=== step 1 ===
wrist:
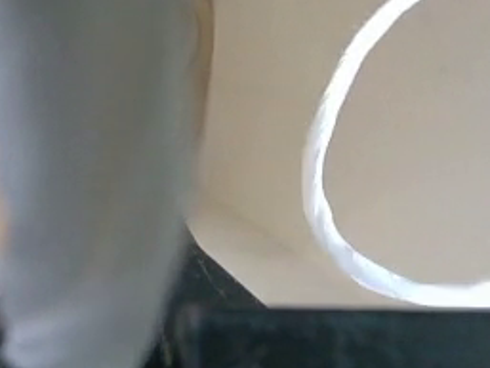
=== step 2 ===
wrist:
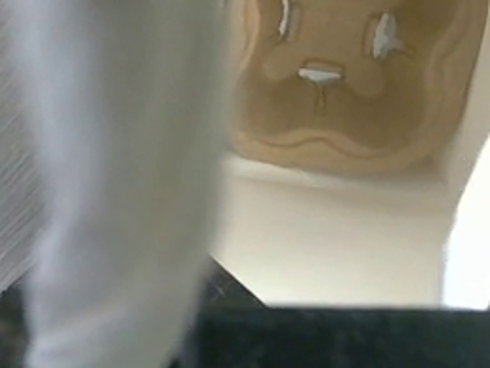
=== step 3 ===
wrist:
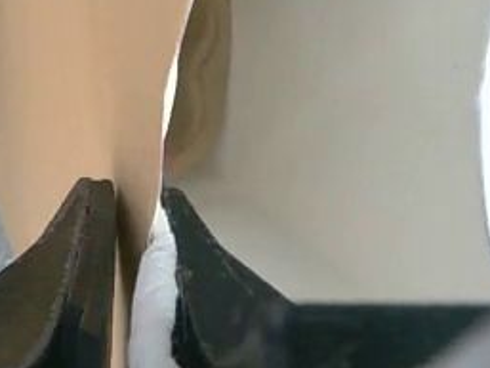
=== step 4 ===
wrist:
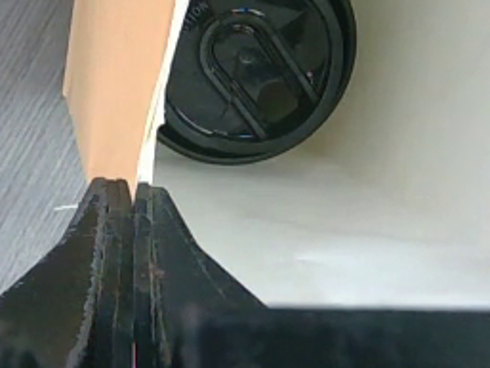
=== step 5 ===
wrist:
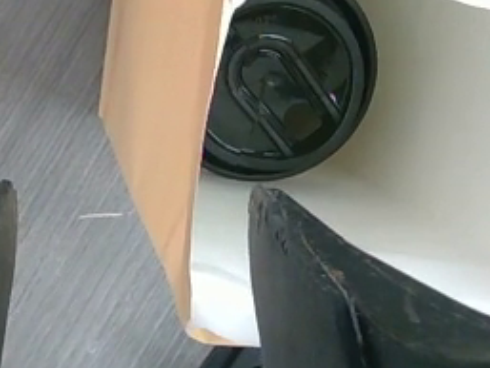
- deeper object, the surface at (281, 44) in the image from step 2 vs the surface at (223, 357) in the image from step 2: the surface at (281, 44) in the image from step 2
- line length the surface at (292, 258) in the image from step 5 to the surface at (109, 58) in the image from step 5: 27.3 centimeters
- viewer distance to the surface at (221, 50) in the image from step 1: 32.9 centimeters
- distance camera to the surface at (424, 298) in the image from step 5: 9.4 centimeters
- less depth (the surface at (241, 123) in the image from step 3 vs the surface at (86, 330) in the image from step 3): the surface at (86, 330) in the image from step 3
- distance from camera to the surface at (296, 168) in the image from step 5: 29.9 centimeters
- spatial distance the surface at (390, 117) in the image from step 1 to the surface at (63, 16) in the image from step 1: 15.4 centimeters
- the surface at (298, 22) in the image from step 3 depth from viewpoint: 29.7 centimeters
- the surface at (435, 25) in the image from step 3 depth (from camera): 23.6 centimeters
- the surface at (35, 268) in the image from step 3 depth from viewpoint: 9.7 centimeters
